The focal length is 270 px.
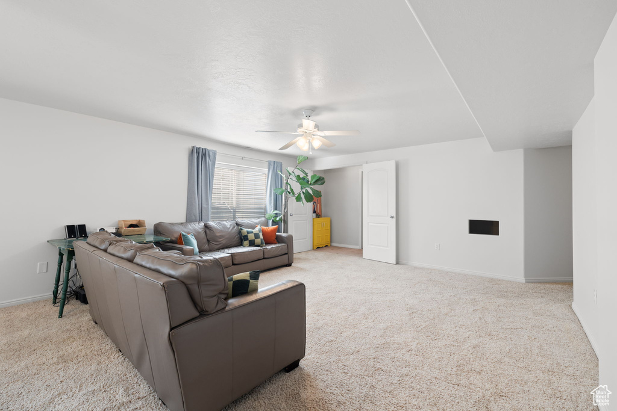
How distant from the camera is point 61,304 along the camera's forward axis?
2822 millimetres

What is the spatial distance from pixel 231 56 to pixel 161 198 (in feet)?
10.1

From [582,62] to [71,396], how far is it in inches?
148

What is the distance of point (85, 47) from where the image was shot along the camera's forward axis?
2.06 m

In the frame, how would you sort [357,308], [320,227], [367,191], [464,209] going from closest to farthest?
[357,308], [464,209], [367,191], [320,227]

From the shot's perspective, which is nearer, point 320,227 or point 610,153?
point 610,153

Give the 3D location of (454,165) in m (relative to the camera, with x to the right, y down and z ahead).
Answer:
(2.59, -0.71, 4.83)

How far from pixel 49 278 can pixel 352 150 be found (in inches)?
205

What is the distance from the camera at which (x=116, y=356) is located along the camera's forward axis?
2105mm

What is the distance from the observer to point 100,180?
3.77 metres

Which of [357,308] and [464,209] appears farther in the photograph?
[464,209]

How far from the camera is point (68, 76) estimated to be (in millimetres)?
2527

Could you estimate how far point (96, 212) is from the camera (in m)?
3.73

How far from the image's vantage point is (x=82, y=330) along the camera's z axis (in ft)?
8.31

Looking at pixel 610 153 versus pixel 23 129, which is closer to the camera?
pixel 610 153

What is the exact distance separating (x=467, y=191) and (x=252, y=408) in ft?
15.2

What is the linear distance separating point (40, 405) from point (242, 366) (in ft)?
4.02

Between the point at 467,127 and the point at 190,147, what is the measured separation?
14.7 ft

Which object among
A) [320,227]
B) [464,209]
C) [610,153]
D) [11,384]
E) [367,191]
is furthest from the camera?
[320,227]

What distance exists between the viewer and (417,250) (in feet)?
17.2

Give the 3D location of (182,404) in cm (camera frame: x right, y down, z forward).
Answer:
(-60, 96, 131)

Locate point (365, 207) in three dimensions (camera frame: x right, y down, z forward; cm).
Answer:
(124, 5, 593)

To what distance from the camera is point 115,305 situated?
187cm
